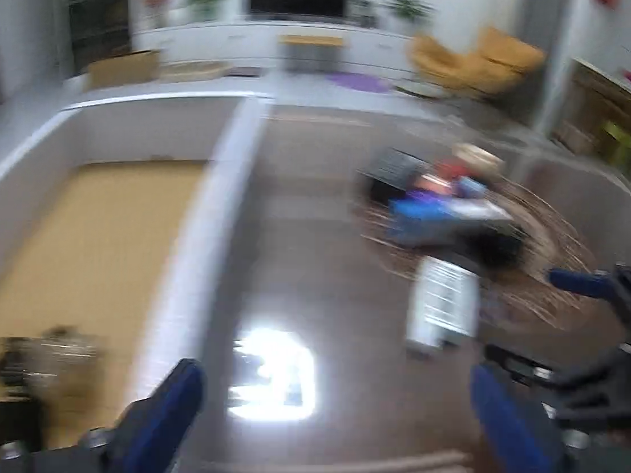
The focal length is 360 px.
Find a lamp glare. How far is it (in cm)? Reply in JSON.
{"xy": [274, 380], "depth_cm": 25.2}
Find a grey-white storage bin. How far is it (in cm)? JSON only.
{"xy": [114, 226], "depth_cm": 34.6}
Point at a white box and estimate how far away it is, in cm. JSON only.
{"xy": [443, 308], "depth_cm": 30.3}
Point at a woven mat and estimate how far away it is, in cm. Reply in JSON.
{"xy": [559, 259], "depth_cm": 40.4}
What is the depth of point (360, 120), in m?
0.628
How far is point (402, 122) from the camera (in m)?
0.649
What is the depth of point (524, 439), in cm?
7.1
